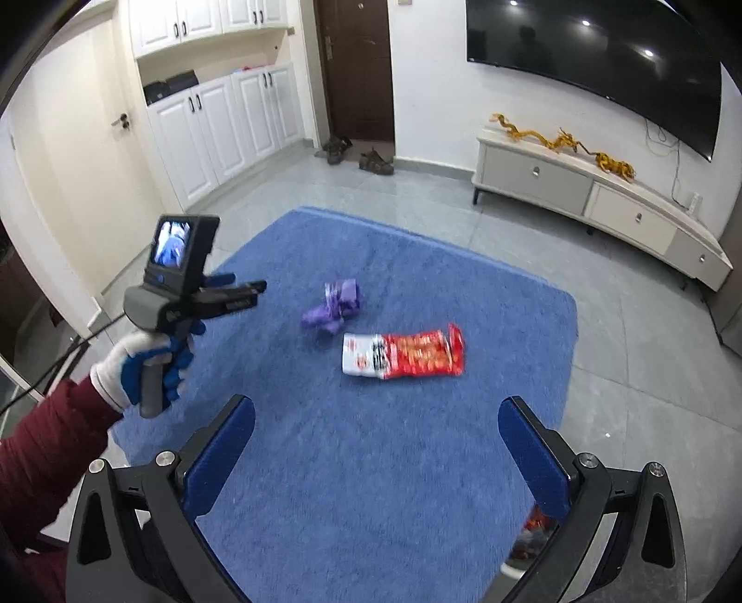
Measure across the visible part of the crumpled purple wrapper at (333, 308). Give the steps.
True span ≈ 7.8 cm
Endpoints: (319, 328), (355, 280)
Span in the image = sqrt((355 - 319)^2 + (328 - 280)^2) = 60 px
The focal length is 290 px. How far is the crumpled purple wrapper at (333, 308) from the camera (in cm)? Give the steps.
Depth = focal length * true span / span in the image = 290 * 7.8 / 60 = 37.7 cm
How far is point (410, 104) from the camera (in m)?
1.435
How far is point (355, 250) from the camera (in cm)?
48.8
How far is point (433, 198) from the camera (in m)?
1.537
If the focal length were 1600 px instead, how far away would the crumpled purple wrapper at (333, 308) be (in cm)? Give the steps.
Depth = focal length * true span / span in the image = 1600 * 7.8 / 60 = 208.0 cm
